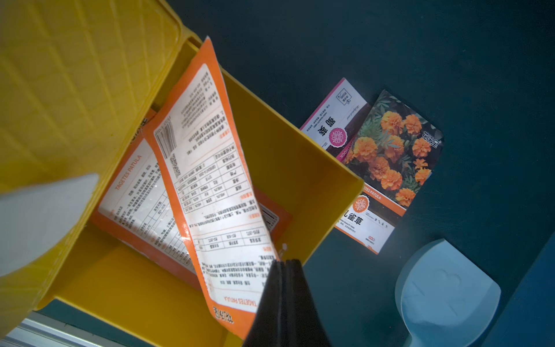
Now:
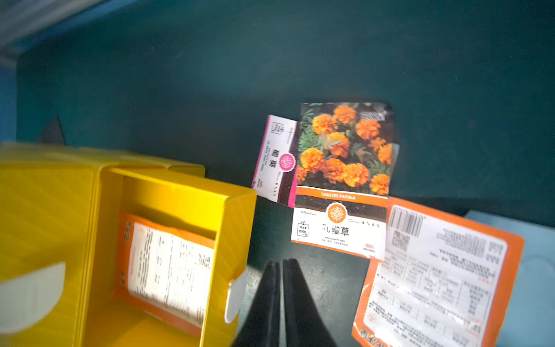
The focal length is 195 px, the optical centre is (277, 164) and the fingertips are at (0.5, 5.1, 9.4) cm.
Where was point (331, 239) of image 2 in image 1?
[344, 222]
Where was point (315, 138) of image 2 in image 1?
[378, 132]
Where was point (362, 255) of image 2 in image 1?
[362, 243]
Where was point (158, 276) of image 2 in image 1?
[162, 205]
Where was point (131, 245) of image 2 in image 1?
[134, 150]
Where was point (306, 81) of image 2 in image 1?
[396, 69]
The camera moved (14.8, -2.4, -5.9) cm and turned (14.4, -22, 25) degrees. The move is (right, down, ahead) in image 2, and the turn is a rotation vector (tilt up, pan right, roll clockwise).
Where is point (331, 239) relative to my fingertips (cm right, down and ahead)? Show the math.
Same point in image 1: (344, 222)
Lens distortion: small
Without the rotation = (344, 222) rotated by (-14.4, 22, -25) degrees = (502, 236)
Shift in x = 502 − 331 = 171 px
Pixels from centre = 502 − 277 = 225 px
Depth = (focal length × move right − pixels from centre × move ahead) ÷ shift = (195 × 14.8 − 225 × (-5.9)) ÷ 171 = (2886 − (-1327.5)) ÷ 171 = 4213.5 ÷ 171 = 24.6 cm
Right of the camera ≈ 6.9 cm
Down from the camera ≈ 8.8 cm
From the fingertips = (right, down, depth) − fingertips = (6.9, 8.8, 24.6) − (0.5, 5.1, 9.4) = (6.4, 3.7, 15.2) cm
Is that point where the fingertips would close? no
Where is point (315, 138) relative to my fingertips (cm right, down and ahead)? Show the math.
Same point in image 1: (378, 132)
Lens distortion: small
Without the rotation = (378, 132) rotated by (-14.4, 22, -25) degrees = (471, 108)
Shift in x = 471 − 315 = 156 px
Pixels from centre = 471 − 277 = 194 px
Depth = (focal length × move right − pixels from centre × move ahead) ÷ shift = (195 × 14.8 − 194 × (-5.9)) ÷ 156 = (2886 − (-1144.6)) ÷ 156 = 4030.6 ÷ 156 = 25.8 cm
Right of the camera ≈ 5.1 cm
Down from the camera ≈ -3.2 cm
From the fingertips = (right, down, depth) − fingertips = (5.1, -3.2, 25.8) − (0.5, 5.1, 9.4) = (4.6, -8.3, 16.4) cm
Is that point where the fingertips would close? no
